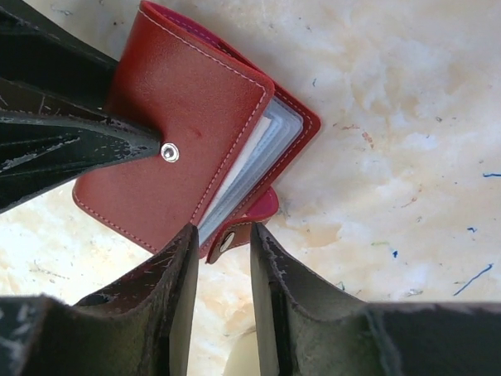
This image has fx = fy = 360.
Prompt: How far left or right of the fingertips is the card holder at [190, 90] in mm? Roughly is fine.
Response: 12 mm to the left.

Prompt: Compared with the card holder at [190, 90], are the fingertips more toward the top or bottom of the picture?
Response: Bottom.

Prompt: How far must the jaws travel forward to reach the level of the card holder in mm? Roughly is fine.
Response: Approx. 35 mm.

